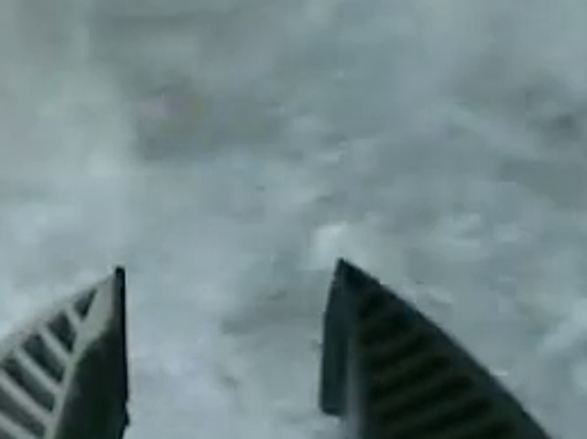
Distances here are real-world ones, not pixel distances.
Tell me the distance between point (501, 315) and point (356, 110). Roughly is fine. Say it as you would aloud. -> four centimetres
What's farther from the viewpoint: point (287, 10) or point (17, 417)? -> point (287, 10)
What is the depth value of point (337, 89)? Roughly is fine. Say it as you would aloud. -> seventeen centimetres
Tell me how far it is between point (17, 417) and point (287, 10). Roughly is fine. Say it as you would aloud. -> nine centimetres
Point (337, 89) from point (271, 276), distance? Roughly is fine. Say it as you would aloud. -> three centimetres
